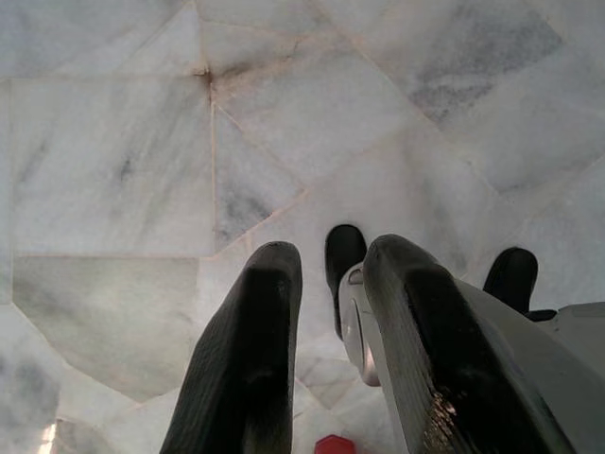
What's the depth to the point at (x=55, y=381) in cm? Just the number. 70.3
depth of the point at (x=373, y=435)
(Unit: cm) Just the number. 66.8
What is the distance between the camera and the point at (x=122, y=379) in cm? Just the number. 69.4
What's the front-to-back distance from the point at (x=373, y=280) to the point at (x=371, y=26), relative to the camera in cm? Just the number. 56.9
What's the 3D distance the point at (x=373, y=435) to the point at (x=373, y=280) in cm? Just the number. 68.0
What distance is the point at (x=84, y=200) from the camera at in cm? Just the number. 69.5
How far back from the lens is the point at (x=114, y=250) in cm? Just the number. 69.1
How distant is the point at (x=114, y=250) from the point at (x=55, y=381) in cm? Just the number. 26.9
